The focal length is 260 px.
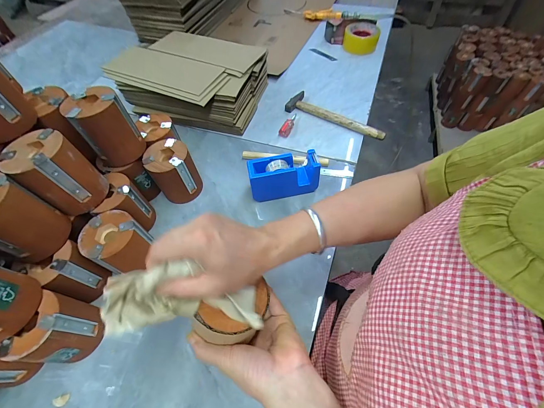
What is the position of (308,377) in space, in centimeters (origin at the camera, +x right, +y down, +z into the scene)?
(3.5, 16.4, 24.4)

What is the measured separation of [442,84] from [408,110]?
0.731ft

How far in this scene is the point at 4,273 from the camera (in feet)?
0.94

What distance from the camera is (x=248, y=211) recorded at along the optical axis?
49.3 cm

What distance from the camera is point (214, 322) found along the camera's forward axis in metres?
0.26

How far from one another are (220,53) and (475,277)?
685 millimetres

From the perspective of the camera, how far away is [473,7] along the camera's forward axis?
4.673 feet

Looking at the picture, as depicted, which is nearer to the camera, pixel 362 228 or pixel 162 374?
pixel 362 228

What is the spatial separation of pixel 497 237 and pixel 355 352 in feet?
0.42

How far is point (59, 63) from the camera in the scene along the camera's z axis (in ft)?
2.46

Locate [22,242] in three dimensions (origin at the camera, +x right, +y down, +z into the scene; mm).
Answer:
(-306, 47, 315)

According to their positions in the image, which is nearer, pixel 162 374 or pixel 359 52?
pixel 162 374

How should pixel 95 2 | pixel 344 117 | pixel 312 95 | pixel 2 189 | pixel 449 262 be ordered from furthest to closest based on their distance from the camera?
pixel 95 2 → pixel 312 95 → pixel 344 117 → pixel 2 189 → pixel 449 262

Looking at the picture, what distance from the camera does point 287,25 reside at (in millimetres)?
814

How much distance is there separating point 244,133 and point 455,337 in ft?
1.76

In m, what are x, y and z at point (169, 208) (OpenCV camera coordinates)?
(-0.201, 0.009, 0.504)

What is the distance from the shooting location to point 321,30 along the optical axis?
0.77 meters

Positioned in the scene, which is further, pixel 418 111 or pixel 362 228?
pixel 418 111

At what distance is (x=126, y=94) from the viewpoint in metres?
0.58

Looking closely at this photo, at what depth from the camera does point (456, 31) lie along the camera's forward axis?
1.57 m

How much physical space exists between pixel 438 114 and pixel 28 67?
1668 mm

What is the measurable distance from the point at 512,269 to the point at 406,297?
5.9 cm

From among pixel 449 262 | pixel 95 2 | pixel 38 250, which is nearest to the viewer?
pixel 449 262
